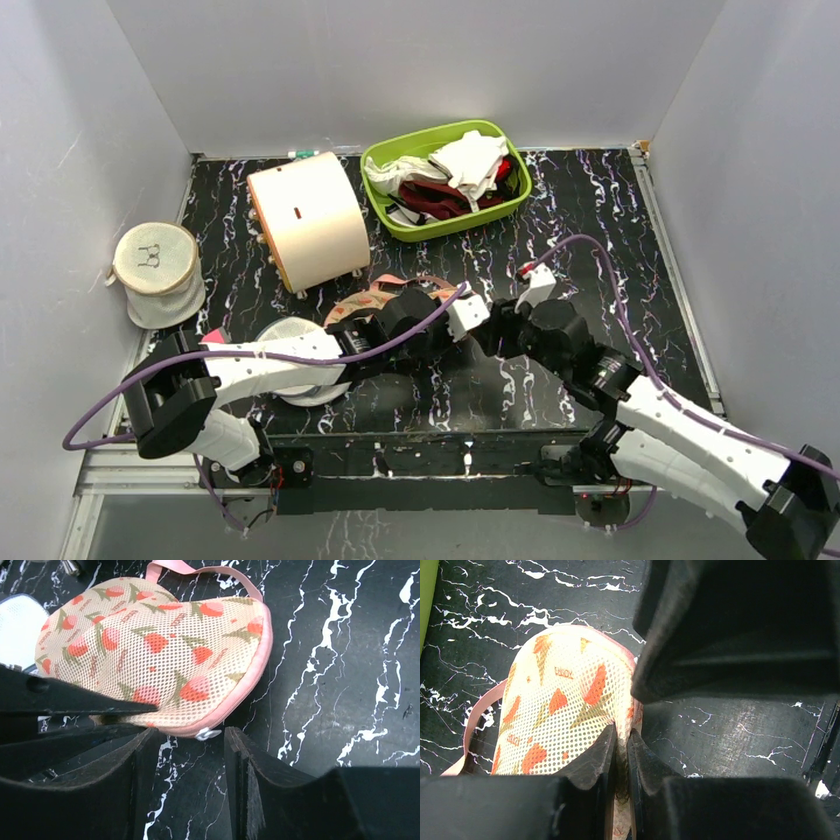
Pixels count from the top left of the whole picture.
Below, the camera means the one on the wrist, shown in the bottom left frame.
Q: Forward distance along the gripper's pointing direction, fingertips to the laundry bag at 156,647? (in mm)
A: The laundry bag at 156,647: 90 millimeters.
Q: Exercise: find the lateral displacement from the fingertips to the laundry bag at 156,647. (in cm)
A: That's 3.1 centimeters left.
